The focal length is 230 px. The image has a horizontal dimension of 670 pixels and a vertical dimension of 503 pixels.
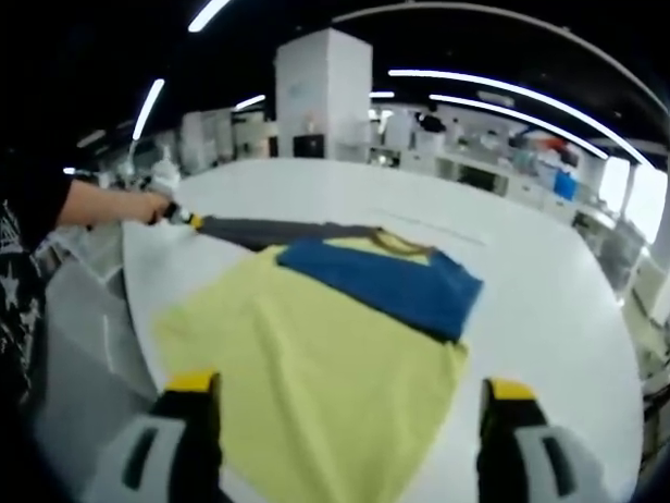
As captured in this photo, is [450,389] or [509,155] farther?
[509,155]

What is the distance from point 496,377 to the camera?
174mm

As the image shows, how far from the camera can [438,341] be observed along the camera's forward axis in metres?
0.23

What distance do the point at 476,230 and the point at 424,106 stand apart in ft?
21.62

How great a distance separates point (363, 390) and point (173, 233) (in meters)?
0.61

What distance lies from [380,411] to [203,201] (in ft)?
2.84

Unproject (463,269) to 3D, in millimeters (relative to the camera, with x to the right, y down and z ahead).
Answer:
(216, 27, 340)

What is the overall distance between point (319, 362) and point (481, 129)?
688.7 cm

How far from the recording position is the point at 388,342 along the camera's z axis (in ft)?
0.76

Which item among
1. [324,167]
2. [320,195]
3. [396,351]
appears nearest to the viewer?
[396,351]

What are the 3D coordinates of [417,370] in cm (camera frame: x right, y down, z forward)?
(8.2, 11.9, 19.6)

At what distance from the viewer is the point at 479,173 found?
2670 mm

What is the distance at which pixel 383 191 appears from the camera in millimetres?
741

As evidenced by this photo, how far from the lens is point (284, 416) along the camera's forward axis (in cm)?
16.0

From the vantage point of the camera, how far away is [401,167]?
2346mm

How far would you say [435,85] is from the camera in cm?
450.7

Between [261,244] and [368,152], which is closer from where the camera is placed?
[261,244]

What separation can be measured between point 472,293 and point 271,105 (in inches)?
145.41

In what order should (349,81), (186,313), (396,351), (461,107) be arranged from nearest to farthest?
(396,351) < (186,313) < (349,81) < (461,107)

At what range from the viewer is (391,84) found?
485.0cm

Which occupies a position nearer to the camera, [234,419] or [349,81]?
[234,419]

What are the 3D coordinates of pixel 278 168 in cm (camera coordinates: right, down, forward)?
(-32.1, -47.9, 122.2)

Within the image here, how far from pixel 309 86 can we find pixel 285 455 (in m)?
3.30
